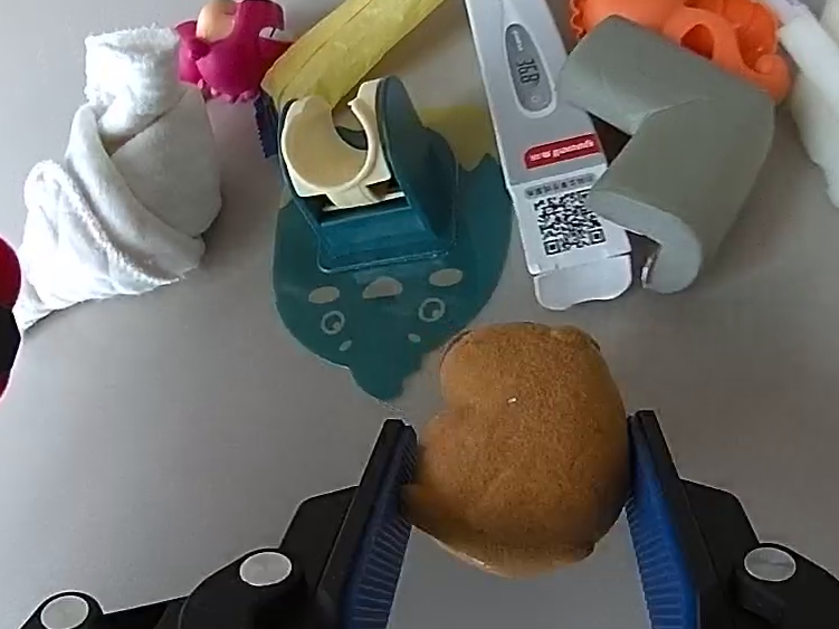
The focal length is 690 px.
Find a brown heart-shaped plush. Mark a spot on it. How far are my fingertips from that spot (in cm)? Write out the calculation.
Where the fingertips would meet: at (525, 455), depth ≈ 12.9 cm
Brown heart-shaped plush: at (522, 475), depth ≈ 10.2 cm
Forward = object depth - fingertip depth = 10.2 - 12.9 = -2.7 cm
Right of the fingertips ≈ -0.1 cm
Down from the fingertips ≈ -0.4 cm
Total distance = √(forward² + right² + down²) = √((-2.7)² + (-0.1)² + (-0.4)²) = 2.7 cm
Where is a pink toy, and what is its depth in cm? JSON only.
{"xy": [230, 41], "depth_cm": 24.2}
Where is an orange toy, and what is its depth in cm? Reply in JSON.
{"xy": [733, 31], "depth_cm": 19.7}
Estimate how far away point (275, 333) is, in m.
0.20
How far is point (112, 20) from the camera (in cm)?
34.2
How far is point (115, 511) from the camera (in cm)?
17.8
